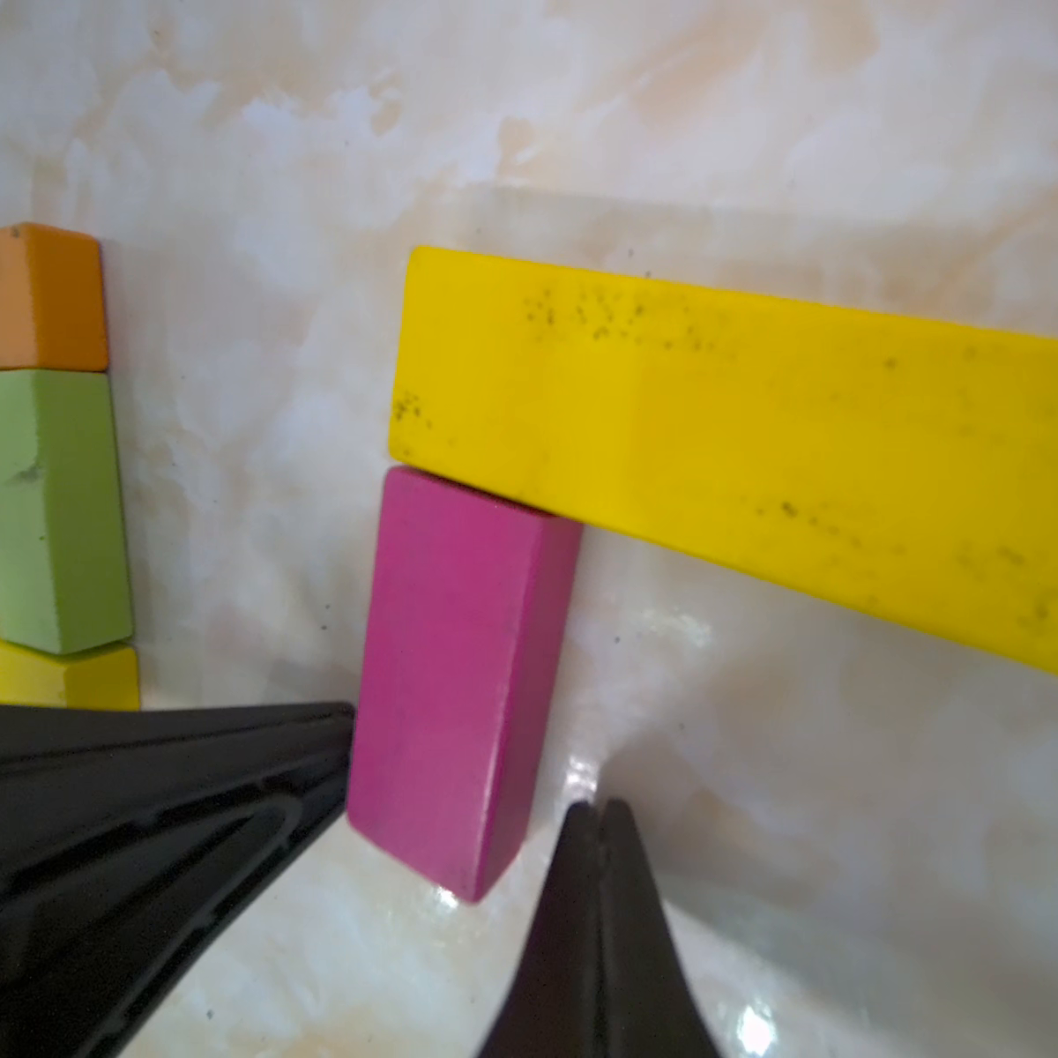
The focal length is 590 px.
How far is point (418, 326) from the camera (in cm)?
8.4
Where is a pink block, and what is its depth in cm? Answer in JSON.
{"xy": [472, 556], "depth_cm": 8.6}
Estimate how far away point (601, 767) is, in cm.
9.9
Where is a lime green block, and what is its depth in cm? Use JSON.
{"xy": [37, 413], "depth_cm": 12.9}
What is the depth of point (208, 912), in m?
0.096
